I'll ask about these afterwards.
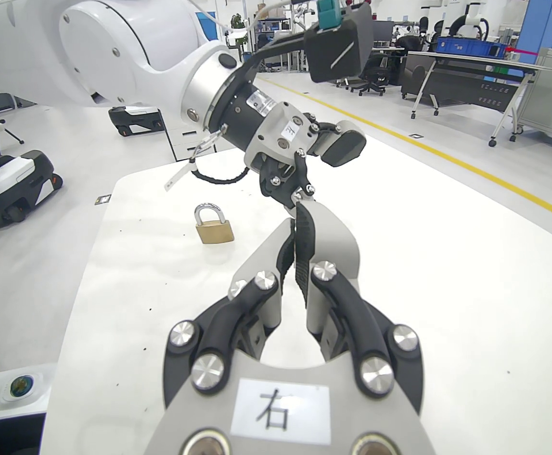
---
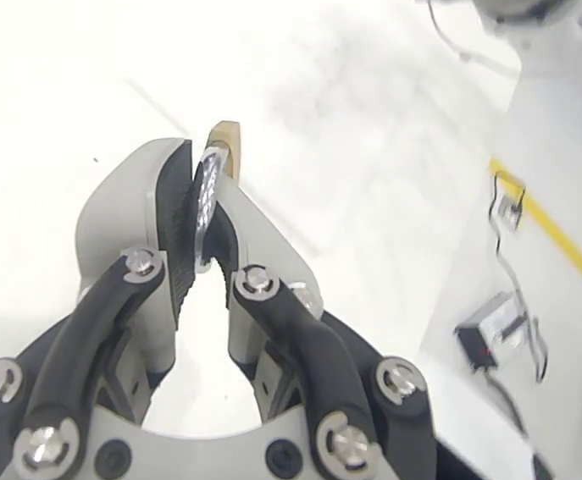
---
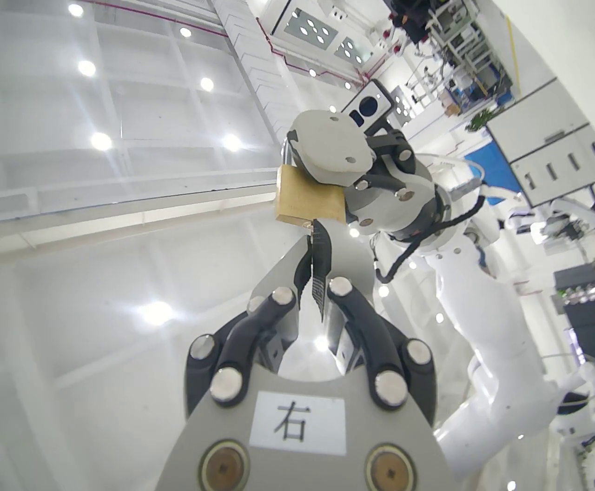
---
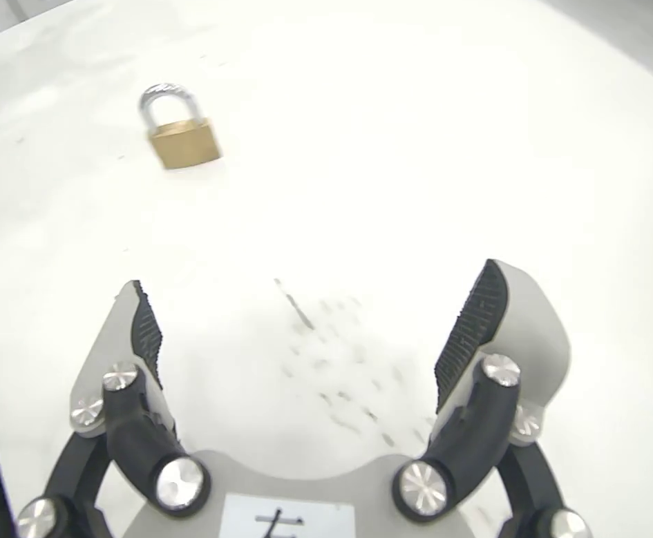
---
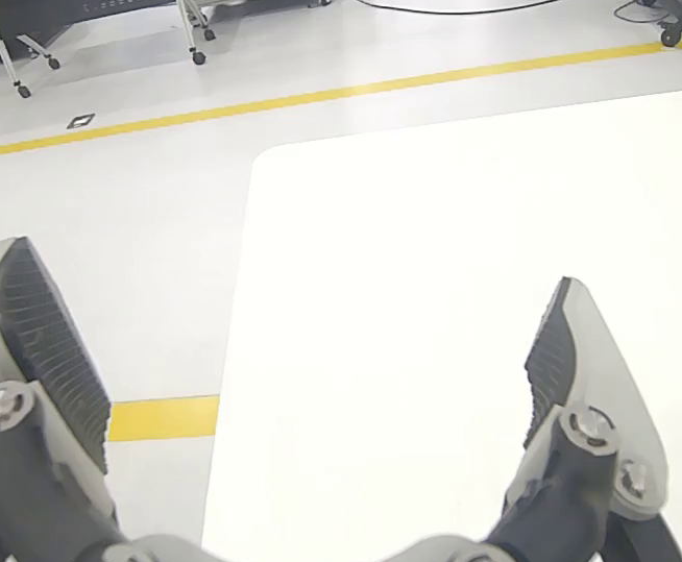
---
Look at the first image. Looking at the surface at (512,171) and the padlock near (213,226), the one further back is the surface at (512,171).
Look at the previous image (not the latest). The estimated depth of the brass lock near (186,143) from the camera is 8.8 inches.
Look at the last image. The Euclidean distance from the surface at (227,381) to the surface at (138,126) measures 87.8 inches.
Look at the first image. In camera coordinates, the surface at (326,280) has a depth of 3.4 inches.
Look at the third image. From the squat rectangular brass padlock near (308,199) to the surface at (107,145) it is 173.5 inches.
